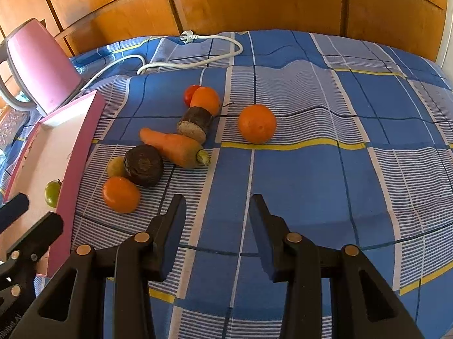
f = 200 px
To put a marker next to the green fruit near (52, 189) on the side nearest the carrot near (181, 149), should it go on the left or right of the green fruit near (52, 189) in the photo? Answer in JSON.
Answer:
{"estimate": "right"}
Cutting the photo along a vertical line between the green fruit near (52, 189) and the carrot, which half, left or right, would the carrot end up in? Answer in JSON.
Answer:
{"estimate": "right"}
